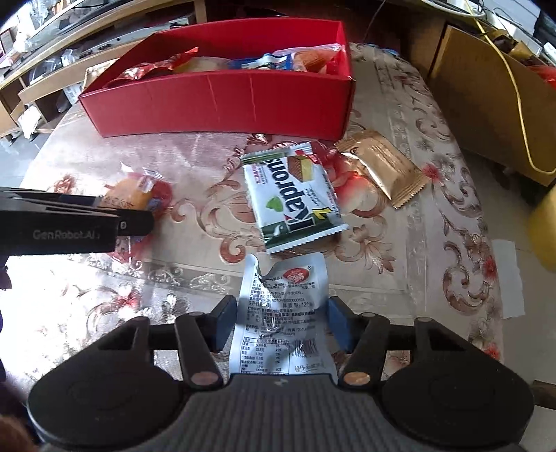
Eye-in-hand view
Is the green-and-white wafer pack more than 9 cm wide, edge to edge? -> no
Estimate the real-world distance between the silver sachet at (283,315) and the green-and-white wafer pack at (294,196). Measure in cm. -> 8.5 cm
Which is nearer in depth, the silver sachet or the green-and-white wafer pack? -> the silver sachet
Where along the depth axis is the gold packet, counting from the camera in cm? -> 20.0 cm
